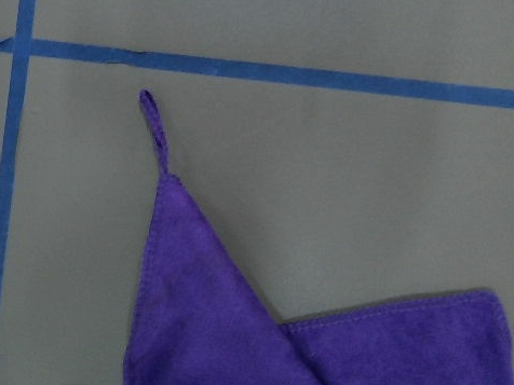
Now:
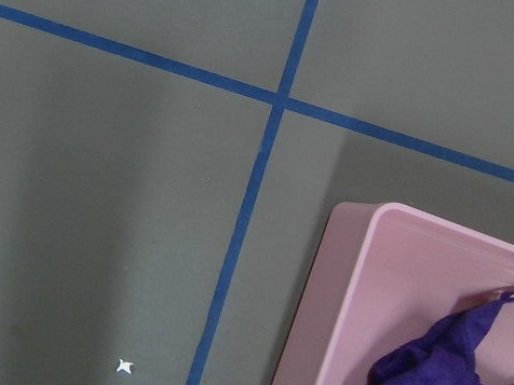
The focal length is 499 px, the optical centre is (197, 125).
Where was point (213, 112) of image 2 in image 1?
out of view
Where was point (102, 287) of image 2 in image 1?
out of view
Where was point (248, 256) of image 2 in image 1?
out of view
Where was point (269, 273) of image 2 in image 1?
out of view
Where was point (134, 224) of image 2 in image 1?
out of view
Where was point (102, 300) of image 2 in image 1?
out of view
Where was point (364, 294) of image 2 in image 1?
out of view
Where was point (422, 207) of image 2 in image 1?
out of view
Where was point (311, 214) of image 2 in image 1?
out of view
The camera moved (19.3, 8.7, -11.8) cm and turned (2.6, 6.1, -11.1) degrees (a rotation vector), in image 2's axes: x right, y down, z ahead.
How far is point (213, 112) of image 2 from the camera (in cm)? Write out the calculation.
Same point in image 1: out of view, so can't triangulate
Depth by eye: about 40.2 cm
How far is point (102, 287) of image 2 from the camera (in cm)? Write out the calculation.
Same point in image 1: out of view, so can't triangulate
Depth by eye: about 39.4 cm
